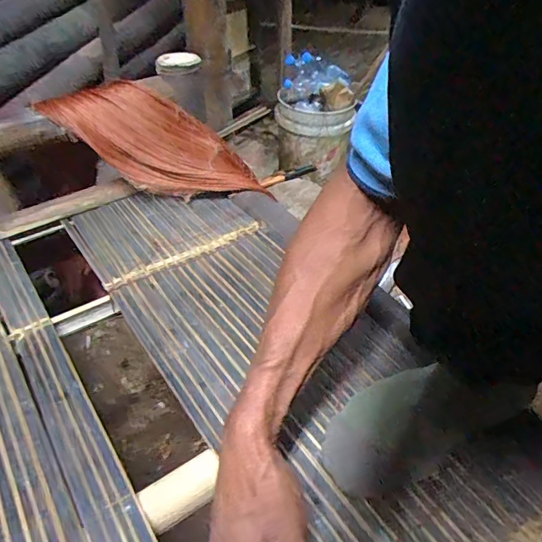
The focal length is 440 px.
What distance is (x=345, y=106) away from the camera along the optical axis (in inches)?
62.18

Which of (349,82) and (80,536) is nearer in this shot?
(80,536)

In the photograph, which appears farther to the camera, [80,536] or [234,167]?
[234,167]

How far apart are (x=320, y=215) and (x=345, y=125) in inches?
53.11

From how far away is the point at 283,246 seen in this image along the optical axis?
2.110 feet

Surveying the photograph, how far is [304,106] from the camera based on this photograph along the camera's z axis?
1.58 meters

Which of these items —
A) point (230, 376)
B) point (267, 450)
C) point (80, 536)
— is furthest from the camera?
point (230, 376)

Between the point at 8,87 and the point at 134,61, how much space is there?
1.400 ft

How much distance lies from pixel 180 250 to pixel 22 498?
0.35 meters

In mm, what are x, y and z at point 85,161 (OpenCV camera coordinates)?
(-321, -190, 777)

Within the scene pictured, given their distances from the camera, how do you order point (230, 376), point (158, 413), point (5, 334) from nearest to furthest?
point (230, 376), point (5, 334), point (158, 413)

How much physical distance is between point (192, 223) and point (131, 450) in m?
0.42

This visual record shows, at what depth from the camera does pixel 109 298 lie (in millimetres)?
581

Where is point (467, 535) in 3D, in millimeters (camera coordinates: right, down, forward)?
(163, 219, 364)

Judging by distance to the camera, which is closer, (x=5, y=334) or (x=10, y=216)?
(x=5, y=334)

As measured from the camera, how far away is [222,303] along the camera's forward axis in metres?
0.57

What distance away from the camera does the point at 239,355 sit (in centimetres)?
49.1

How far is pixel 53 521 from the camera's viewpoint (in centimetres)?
36.2

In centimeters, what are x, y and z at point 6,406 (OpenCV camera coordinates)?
(-26.6, 13.6, 45.1)

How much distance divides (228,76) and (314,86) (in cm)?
37.2

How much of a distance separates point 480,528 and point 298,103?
1.47 meters

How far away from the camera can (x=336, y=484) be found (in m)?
0.39

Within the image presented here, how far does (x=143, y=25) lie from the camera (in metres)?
1.20
